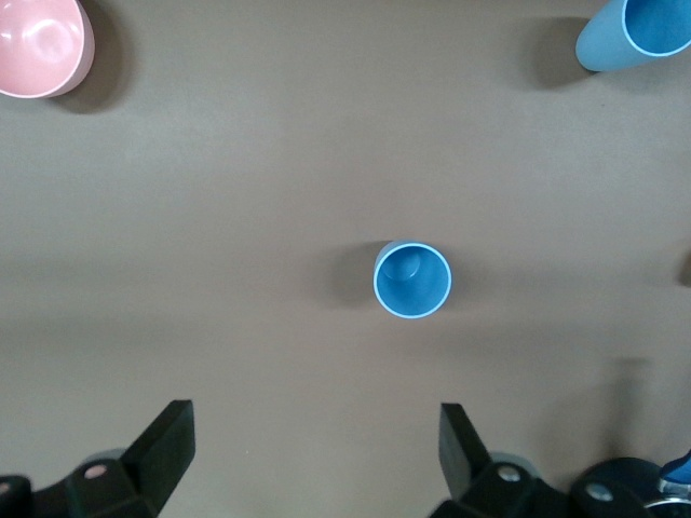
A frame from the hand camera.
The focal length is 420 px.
**Question:** To aim at the cup at pixel (411, 272), where should the TCP go, across and up or down? Report lengths in centimetres.
**Answer:** 9.3 cm to the right / 0.4 cm up

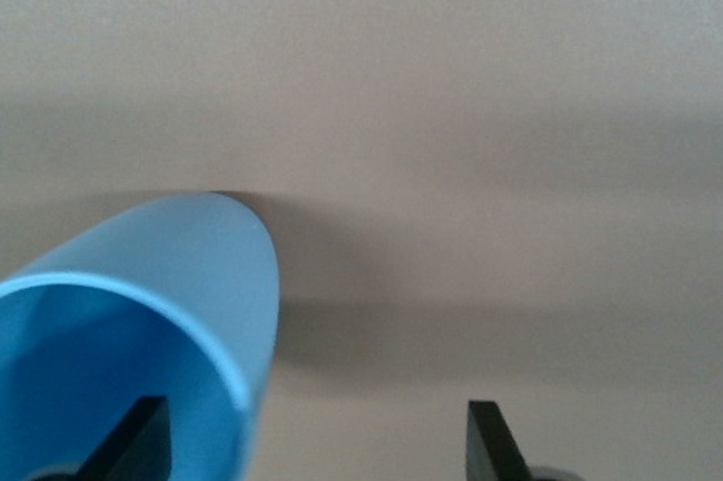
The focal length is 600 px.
**Question:** To aim at the cup at pixel (158, 302), where should the TCP go, across and up or down? Report lengths in centimetres.
**Answer:** 3.5 cm to the left / 4.1 cm up

